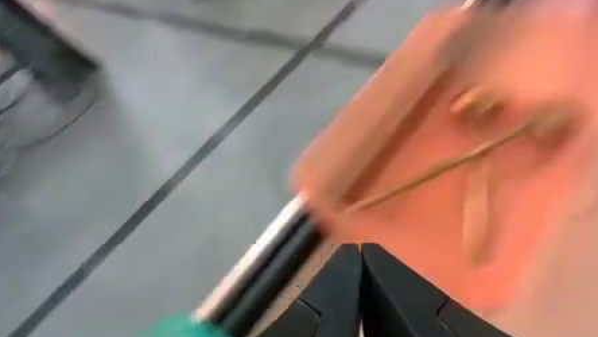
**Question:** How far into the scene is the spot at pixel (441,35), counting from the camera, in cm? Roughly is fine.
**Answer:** 31 centimetres

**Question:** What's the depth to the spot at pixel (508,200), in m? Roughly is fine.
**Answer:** 0.26 metres

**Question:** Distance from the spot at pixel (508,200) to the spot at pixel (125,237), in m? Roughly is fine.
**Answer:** 1.67 metres

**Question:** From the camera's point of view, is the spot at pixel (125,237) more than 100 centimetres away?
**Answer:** yes

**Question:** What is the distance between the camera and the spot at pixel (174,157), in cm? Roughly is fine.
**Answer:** 197 centimetres

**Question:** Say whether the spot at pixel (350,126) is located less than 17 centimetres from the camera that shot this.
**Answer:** no

